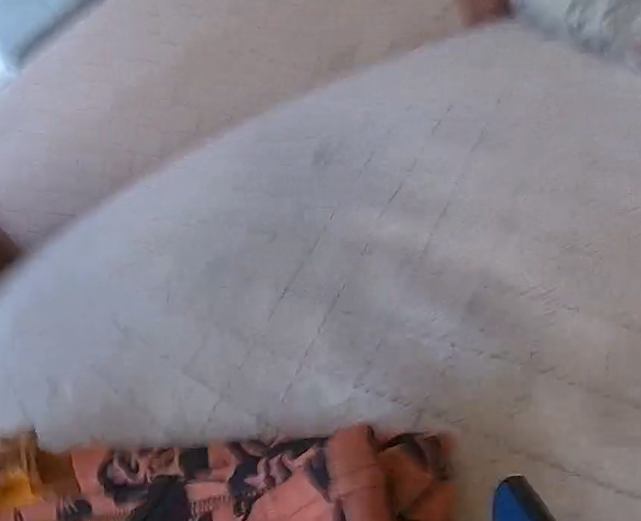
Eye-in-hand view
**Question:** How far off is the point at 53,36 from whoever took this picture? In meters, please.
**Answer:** 0.490 m.

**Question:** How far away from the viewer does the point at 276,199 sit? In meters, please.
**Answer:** 0.332 m.

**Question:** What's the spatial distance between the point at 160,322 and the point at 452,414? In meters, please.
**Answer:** 0.203 m.

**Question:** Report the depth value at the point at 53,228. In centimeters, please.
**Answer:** 52.0 cm.

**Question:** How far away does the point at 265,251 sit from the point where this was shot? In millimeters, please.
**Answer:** 292 mm.

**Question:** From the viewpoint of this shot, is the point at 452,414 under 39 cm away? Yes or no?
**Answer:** Yes.

